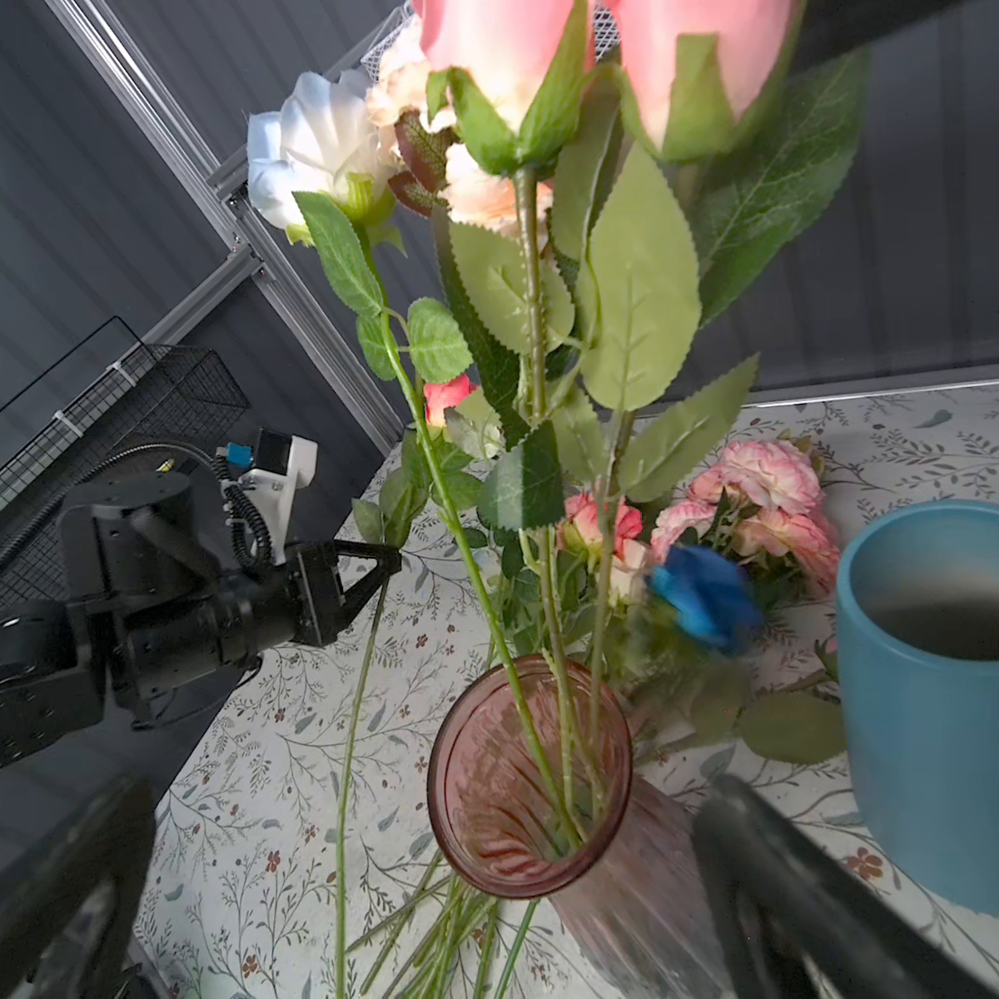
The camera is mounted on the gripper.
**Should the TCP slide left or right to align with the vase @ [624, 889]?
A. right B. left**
A. right

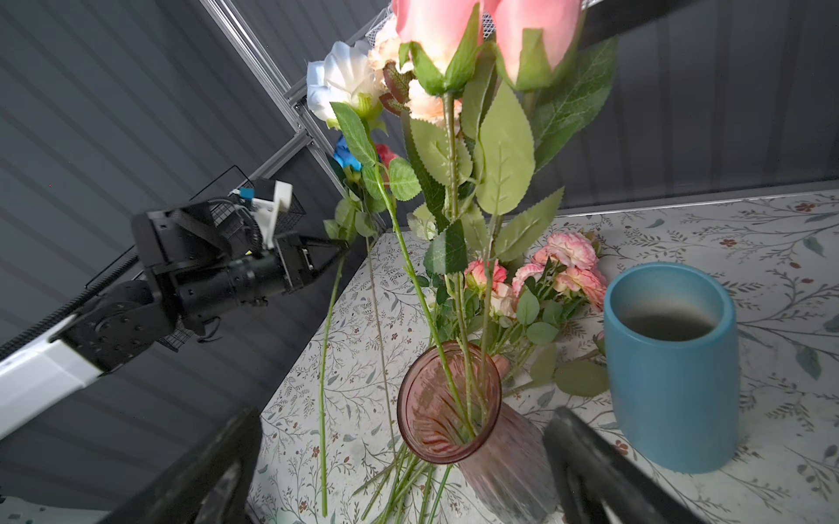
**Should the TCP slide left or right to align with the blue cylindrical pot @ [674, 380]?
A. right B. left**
A. right

